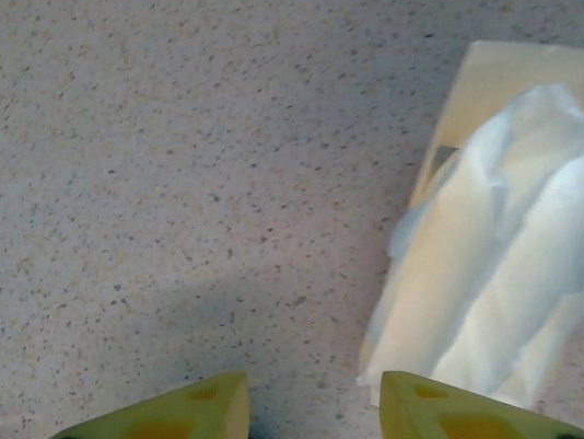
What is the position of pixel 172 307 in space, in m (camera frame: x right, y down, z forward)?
(-0.067, 0.049, 0.241)

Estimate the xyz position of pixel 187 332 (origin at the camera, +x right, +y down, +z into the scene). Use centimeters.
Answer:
(-5.8, 6.2, 23.7)

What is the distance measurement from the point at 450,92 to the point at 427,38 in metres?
0.03

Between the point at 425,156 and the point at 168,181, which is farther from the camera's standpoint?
the point at 168,181

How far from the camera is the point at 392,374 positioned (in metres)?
0.09

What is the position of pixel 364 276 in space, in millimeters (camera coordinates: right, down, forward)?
(38, 29, 219)

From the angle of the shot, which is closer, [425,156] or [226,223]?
[425,156]

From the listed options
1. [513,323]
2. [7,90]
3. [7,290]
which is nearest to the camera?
[513,323]

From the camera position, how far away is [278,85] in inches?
9.69

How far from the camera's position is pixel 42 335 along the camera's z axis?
259 mm

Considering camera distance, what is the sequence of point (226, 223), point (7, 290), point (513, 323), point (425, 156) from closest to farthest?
1. point (513, 323)
2. point (425, 156)
3. point (226, 223)
4. point (7, 290)

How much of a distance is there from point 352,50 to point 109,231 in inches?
6.89

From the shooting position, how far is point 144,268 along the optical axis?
0.25m

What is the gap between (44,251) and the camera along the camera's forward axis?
0.27 meters

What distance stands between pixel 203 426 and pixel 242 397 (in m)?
0.02

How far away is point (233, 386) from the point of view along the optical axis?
0.08 meters

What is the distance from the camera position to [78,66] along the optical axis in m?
0.28

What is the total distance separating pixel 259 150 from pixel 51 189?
0.449 ft

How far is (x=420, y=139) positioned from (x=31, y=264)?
0.24m

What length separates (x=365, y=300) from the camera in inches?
8.53

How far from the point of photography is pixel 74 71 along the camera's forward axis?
28.2 cm

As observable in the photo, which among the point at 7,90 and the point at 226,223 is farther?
the point at 7,90
